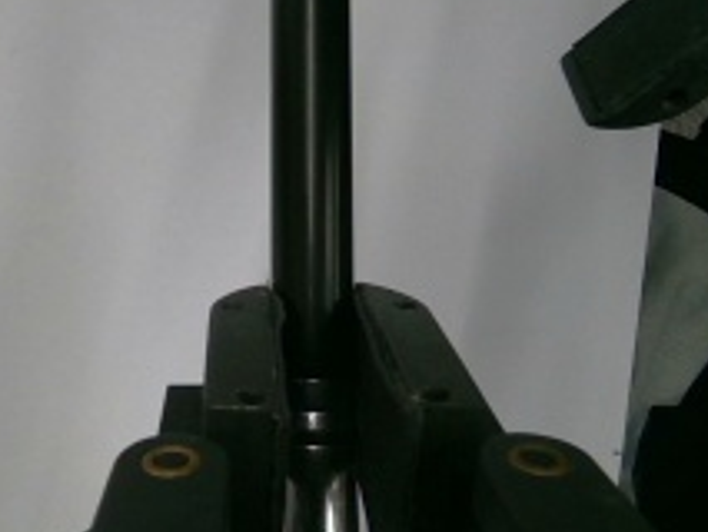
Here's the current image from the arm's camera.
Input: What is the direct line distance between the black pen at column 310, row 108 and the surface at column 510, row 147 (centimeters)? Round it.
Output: 15 centimeters.
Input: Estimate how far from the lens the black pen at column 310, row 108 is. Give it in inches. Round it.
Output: 3 inches.
